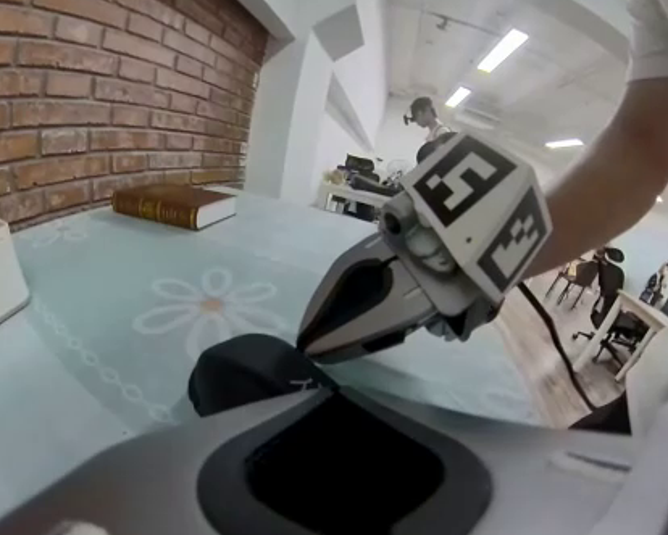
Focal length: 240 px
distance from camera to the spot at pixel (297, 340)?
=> Around 189 millimeters.
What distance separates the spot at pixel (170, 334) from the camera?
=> Around 186 millimeters.
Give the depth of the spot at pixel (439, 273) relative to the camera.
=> Around 152 millimeters.
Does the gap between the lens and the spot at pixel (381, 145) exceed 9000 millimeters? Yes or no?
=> No.
